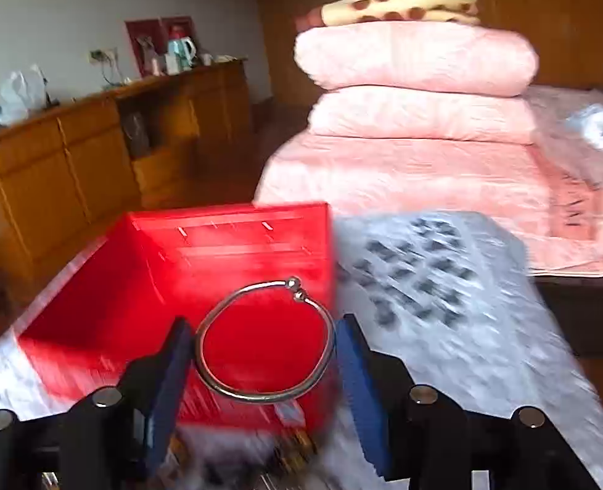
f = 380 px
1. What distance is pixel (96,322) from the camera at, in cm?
34 cm.
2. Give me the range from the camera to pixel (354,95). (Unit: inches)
38 in.
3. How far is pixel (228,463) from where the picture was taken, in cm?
22 cm.
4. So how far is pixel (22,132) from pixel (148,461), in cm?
171 cm.
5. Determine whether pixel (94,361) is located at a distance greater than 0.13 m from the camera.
Yes.
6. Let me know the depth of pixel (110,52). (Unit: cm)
207 cm.
